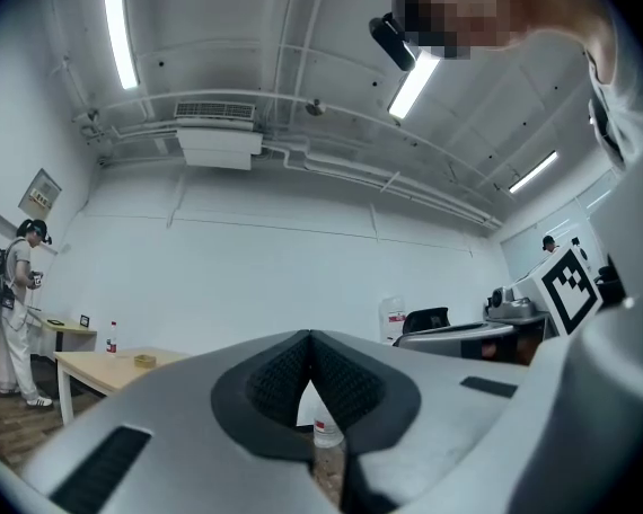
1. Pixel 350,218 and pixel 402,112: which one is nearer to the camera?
pixel 402,112
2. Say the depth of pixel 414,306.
2.19 meters
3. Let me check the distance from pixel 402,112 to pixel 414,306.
2.34 meters
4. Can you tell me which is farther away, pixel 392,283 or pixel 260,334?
pixel 392,283
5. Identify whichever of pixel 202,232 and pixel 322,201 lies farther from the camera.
pixel 322,201
